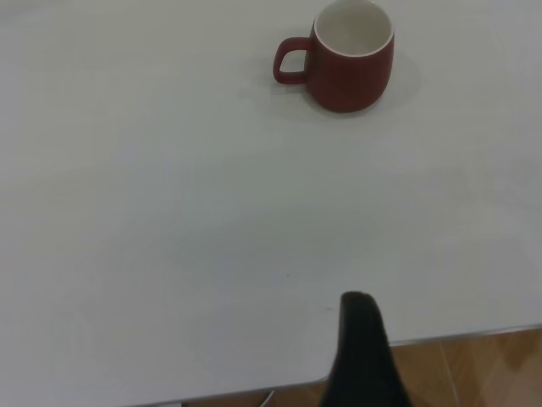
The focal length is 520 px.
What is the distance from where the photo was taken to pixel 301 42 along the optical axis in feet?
1.703

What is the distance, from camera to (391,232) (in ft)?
1.591

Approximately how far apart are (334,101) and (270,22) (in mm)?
149

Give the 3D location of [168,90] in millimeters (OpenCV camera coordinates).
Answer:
(-117, -130, 566)

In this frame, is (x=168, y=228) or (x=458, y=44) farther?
(x=458, y=44)

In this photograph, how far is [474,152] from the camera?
526mm

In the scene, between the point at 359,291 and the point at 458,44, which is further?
the point at 458,44

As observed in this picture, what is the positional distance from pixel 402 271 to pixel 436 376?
1029mm

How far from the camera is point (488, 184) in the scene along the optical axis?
508 millimetres

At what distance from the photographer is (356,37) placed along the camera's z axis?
51.3 cm

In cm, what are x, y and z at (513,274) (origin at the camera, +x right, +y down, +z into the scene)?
(21.1, 5.7, 46.6)

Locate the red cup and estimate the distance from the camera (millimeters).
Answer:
[351,59], 476 millimeters

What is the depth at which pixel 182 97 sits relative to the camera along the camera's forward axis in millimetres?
562

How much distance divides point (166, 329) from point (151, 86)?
0.271 m

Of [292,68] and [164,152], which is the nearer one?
[164,152]

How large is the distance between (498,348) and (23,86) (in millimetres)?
1307

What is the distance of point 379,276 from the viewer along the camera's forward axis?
0.465m

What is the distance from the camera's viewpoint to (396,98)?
0.559 metres
